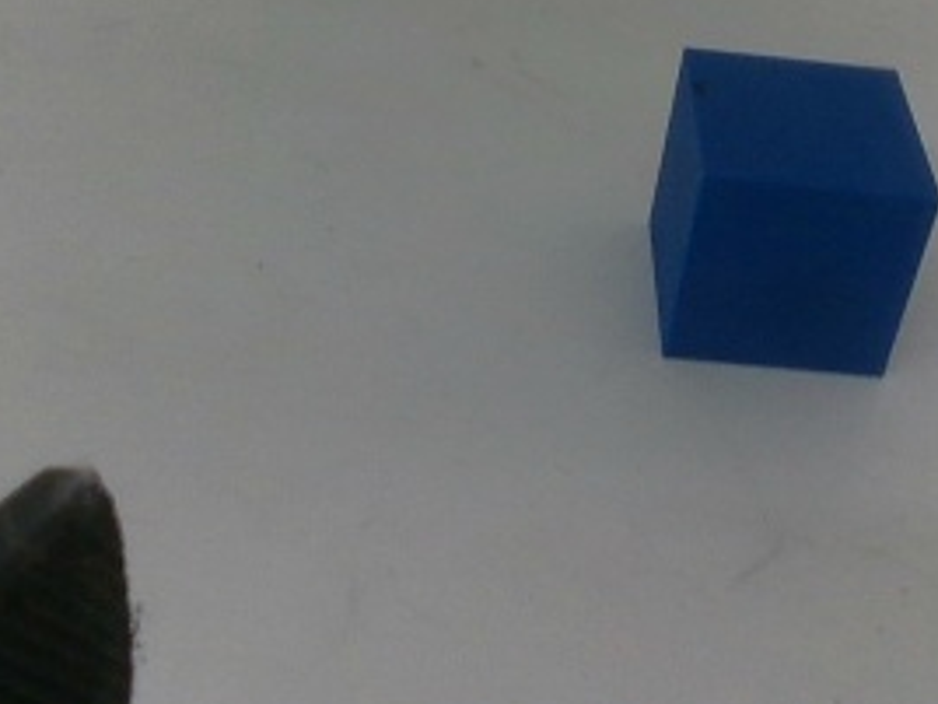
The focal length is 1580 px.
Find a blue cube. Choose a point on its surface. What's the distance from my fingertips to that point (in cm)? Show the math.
Where the fingertips would meet: at (618, 573), depth ≈ 11.9 cm
Blue cube: at (796, 194), depth ≈ 33.0 cm
Forward = object depth - fingertip depth = 33.0 - 11.9 = 21.1 cm
Right of the fingertips ≈ 4.9 cm
Down from the fingertips ≈ -2.2 cm
Straight-line distance = √(forward² + right² + down²) = √(21.1² + 4.9² + (-2.2)²) = 21.8 cm
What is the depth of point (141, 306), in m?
0.354
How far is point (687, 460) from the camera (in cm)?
33.7
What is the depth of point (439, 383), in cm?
34.6
